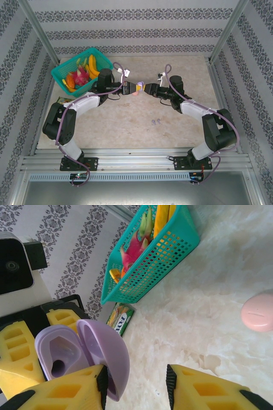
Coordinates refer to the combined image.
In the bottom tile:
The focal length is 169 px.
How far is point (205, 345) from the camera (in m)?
0.28
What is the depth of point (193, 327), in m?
0.32
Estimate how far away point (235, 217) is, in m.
0.32
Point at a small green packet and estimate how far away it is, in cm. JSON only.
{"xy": [121, 318], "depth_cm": 55.4}
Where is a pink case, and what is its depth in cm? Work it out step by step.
Location: (257, 311)
Endpoints: (256, 295), (256, 331)
Size in pixels = 331 - 295 = 36 px
Real size ≈ 4.6 cm
Distance = focal length * real size / size in pixels = 169 * 4.6 / 36 = 21.6 cm
